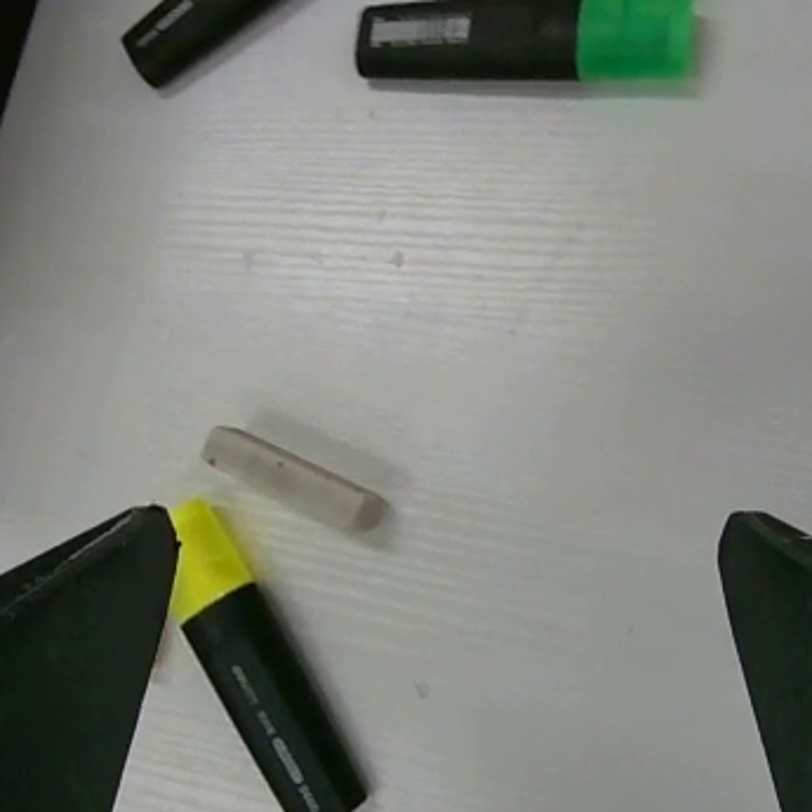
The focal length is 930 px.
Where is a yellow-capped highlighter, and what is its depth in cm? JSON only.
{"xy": [222, 610], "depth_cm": 27.6}
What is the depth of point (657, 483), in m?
0.263
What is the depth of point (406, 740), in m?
0.272
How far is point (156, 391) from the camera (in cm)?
30.9
